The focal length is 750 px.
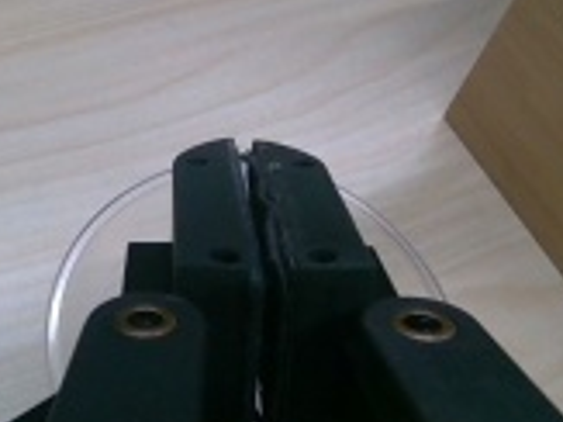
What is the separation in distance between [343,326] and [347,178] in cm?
18.5

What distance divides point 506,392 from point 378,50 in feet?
0.817

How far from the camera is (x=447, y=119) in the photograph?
28.8cm

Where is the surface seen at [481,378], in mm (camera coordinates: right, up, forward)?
(17, -15, 70)

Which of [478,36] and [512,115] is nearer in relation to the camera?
[512,115]

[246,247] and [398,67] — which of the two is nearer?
[246,247]

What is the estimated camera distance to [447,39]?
0.313 meters

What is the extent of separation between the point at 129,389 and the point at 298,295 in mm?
25

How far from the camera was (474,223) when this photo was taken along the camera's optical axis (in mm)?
267

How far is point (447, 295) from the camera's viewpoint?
0.250 meters

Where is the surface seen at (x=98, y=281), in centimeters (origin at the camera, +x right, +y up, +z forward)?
(-5.7, -2.2, 22.9)

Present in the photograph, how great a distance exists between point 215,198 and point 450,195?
0.613ft

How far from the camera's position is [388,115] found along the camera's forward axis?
0.286m

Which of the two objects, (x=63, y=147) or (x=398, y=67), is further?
(x=398, y=67)

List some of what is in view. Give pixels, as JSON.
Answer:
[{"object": "glass", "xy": [94, 274]}]

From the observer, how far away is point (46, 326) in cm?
21.8

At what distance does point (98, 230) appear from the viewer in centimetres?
23.8

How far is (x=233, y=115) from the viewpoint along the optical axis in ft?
0.896
